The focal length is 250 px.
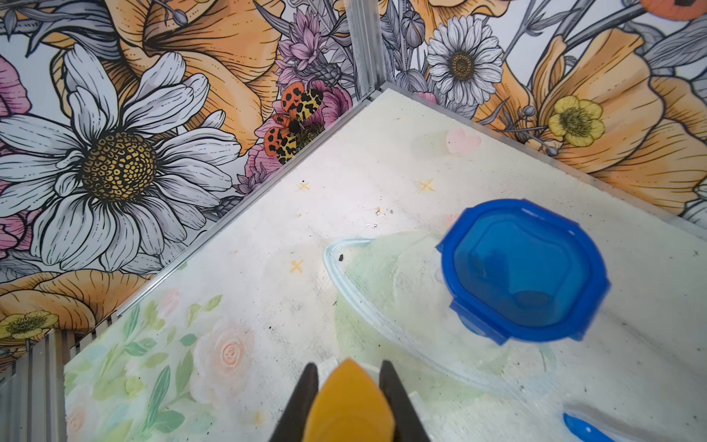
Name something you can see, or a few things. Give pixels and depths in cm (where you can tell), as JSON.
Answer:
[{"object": "white gold-capped bottle", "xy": [350, 405]}, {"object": "blue lid", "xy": [524, 272], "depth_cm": 14.5}]

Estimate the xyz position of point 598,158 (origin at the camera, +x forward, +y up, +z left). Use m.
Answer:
(0.310, 0.085, -0.316)

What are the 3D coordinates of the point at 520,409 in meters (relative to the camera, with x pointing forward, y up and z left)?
(0.228, -0.153, -0.161)

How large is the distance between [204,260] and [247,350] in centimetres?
16.2

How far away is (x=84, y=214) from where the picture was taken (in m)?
0.337

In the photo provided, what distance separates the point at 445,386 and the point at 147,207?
0.464 meters

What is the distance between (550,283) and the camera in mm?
140

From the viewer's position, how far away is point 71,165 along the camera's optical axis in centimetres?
30.1

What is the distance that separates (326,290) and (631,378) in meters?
0.302

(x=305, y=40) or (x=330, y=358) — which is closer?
(x=330, y=358)

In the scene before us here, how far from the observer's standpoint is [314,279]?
334 millimetres

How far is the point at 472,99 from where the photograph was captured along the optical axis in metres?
0.385

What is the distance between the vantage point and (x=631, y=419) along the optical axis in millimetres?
209

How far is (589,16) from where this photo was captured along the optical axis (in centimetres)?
23.9

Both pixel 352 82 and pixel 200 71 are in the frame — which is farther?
pixel 352 82

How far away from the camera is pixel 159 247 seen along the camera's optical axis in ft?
1.394

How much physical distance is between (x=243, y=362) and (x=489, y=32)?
1.618 ft
